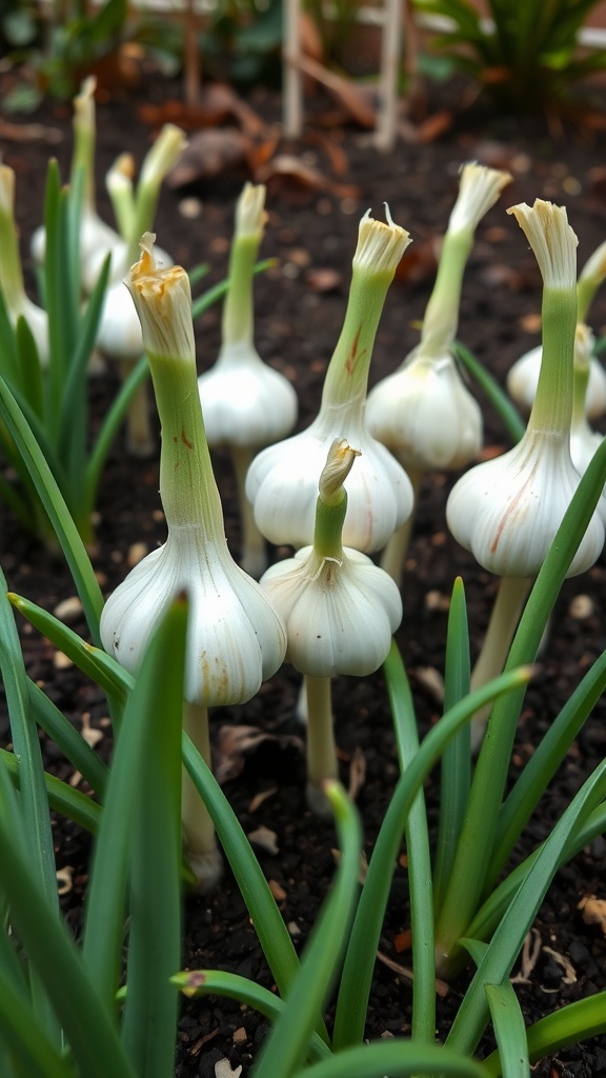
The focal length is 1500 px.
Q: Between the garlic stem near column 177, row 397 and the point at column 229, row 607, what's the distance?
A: ~6.3 cm
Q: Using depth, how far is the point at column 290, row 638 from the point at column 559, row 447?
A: ~10.4 cm
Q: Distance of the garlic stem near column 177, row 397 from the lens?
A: ~40.3 cm
